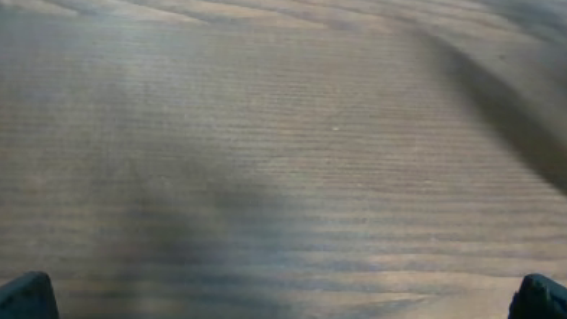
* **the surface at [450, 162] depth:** 0.272 m.
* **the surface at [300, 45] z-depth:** 0.299 m.
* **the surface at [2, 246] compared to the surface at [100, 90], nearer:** The surface at [2, 246].
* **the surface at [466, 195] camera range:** 0.262 m.
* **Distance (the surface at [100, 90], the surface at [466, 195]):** 0.209 m.
